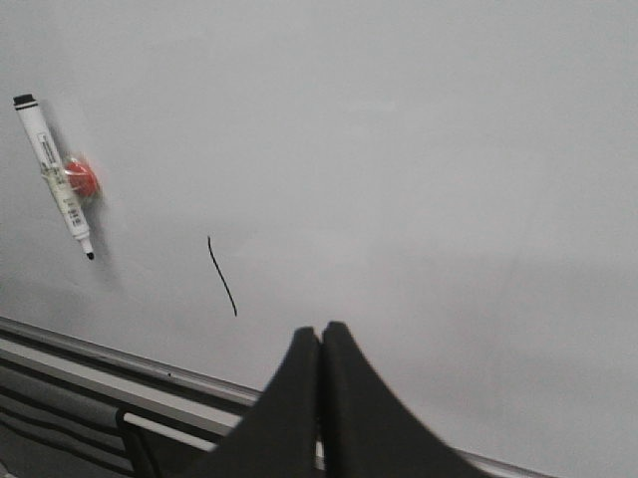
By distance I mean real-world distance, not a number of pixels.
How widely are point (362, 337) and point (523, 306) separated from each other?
11.3cm

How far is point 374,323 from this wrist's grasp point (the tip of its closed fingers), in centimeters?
22.1

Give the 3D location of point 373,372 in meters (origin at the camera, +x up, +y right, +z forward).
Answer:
(-0.026, 0.009, 0.090)

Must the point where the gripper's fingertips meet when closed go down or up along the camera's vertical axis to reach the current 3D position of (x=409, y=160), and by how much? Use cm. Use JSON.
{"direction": "up", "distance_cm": 6.9}

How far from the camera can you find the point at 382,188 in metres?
0.28

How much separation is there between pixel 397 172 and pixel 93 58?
222mm

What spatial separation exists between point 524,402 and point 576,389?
3.3cm

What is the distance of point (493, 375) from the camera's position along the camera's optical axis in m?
0.31

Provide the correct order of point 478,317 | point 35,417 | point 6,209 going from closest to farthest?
point 478,317 < point 6,209 < point 35,417

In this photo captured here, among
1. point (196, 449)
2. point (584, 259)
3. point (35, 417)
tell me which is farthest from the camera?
point (35, 417)

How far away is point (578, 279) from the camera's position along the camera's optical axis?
0.846ft

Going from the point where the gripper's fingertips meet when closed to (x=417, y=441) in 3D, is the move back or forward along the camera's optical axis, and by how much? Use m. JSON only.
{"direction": "back", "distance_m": 0.048}

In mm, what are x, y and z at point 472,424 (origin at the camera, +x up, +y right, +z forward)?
(-135, 102, 337)

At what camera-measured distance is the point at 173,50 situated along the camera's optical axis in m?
0.30

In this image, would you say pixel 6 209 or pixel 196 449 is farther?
pixel 196 449

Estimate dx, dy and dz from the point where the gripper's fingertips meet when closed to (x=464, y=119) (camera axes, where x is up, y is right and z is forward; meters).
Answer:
(0.087, 0.070, 0.127)

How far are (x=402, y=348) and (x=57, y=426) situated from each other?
54.5 centimetres

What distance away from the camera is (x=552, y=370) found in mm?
290

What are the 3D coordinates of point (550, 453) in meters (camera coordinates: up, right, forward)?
(-0.146, 0.147, 0.319)

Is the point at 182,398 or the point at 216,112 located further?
the point at 182,398

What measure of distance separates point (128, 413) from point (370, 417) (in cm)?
57.2

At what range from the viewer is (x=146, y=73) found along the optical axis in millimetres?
319

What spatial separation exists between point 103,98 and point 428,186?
236 millimetres

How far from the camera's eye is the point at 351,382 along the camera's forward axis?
0.09 meters

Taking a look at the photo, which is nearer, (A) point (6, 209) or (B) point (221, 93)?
(B) point (221, 93)

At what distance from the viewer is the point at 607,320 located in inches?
10.29

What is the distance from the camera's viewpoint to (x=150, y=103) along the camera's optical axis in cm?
32.9
